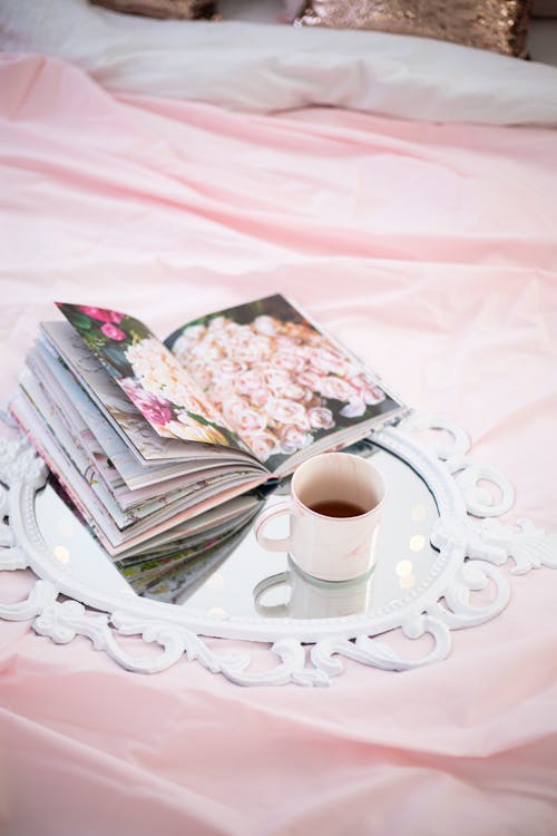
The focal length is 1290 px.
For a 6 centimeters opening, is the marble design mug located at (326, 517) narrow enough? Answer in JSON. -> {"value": false}
